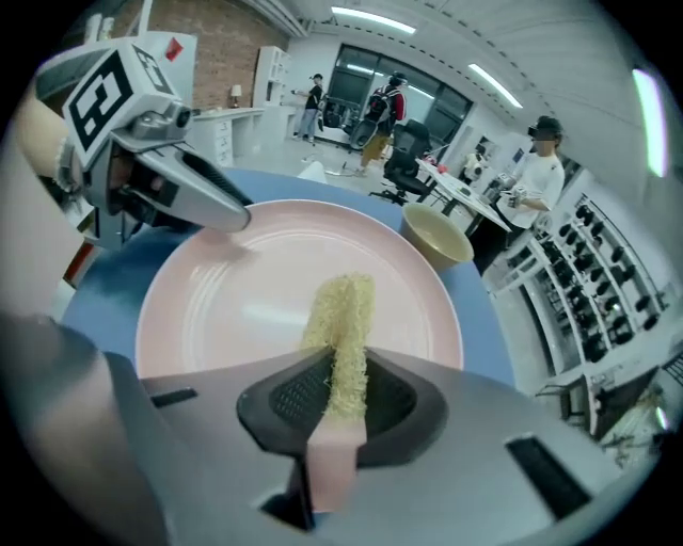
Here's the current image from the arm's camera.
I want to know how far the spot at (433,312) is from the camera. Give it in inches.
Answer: 5.7 inches, roughly.
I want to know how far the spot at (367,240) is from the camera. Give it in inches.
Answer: 7.3 inches, roughly.
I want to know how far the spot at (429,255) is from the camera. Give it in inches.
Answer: 6.8 inches, roughly.
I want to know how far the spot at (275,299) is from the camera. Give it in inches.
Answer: 5.2 inches, roughly.
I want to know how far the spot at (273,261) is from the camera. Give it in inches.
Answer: 5.9 inches, roughly.
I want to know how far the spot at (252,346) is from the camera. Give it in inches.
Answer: 4.1 inches, roughly.
